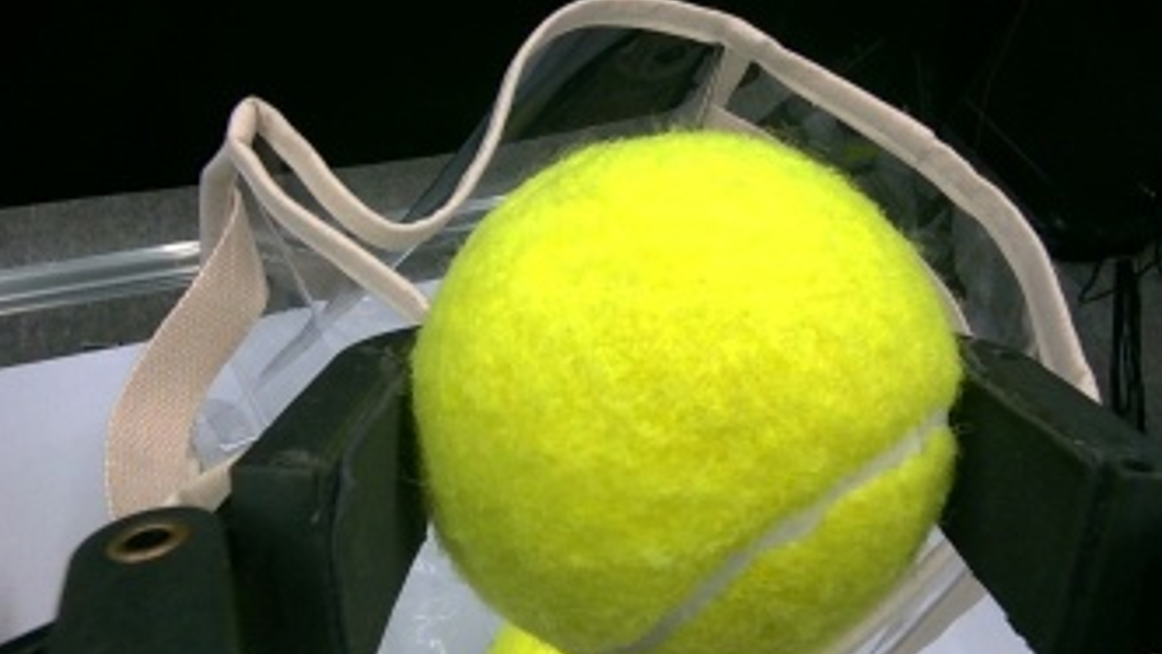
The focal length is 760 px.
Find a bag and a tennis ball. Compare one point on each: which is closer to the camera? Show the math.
Bag: at (327, 257), depth ~ 20.8 cm
Tennis ball: at (687, 365), depth ~ 7.0 cm
Comparison: 7.0 < 20.8
Answer: tennis ball
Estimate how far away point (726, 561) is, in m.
0.073
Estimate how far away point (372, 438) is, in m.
0.076
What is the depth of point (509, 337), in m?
0.076
